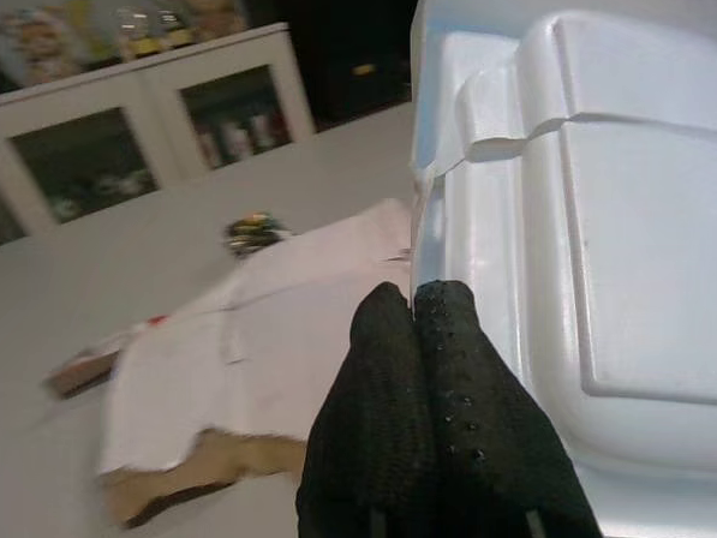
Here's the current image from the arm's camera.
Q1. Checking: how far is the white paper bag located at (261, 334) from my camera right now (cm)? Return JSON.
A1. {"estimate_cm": 26.1}

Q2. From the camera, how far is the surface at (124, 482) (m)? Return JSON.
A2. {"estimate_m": 0.221}

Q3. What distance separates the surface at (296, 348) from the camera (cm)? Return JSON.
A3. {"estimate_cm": 25.1}

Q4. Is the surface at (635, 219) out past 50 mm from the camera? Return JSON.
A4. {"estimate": true}

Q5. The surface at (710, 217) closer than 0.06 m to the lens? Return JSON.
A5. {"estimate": false}

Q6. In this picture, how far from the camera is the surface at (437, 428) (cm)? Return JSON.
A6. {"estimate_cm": 6.0}

